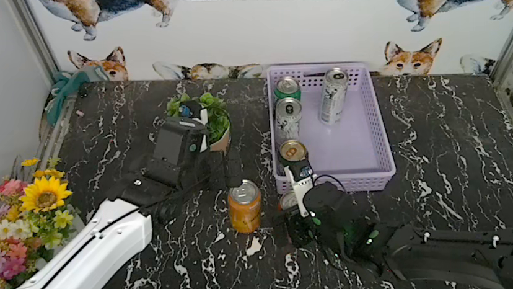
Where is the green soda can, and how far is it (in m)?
(287, 86), 1.074 m
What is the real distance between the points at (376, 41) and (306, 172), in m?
0.573
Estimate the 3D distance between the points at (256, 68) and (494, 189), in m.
0.652
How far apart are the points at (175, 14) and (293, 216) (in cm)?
59.7
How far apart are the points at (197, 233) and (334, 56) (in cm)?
58.8
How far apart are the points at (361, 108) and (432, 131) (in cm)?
17.9
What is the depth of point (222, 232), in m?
0.964
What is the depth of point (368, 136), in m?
1.127
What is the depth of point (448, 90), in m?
1.223
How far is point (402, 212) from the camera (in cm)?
99.1
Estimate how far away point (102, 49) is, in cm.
119.8
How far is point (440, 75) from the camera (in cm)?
126.6
